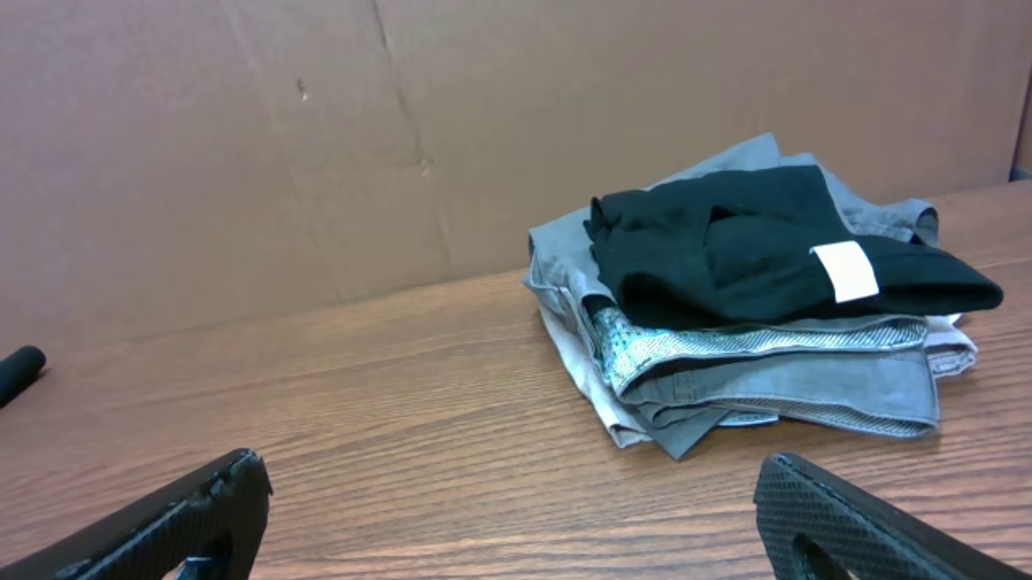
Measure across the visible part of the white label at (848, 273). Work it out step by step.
Actual span ≈ 3.5 cm
Edges: (833, 243), (861, 297)
Apparent span = √((861 - 833)² + (297 - 243)²) = 61 px
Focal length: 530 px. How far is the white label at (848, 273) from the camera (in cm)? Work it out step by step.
Distance from the camera = focal length × actual span / apparent span = 530 × 3.5 / 61 = 30.4 cm
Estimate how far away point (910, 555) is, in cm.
6.0
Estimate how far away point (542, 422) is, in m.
0.383
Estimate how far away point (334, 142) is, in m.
0.576
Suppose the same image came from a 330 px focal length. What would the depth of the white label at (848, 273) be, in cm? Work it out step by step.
Distance from the camera = focal length × actual span / apparent span = 330 × 3.5 / 61 = 18.9 cm
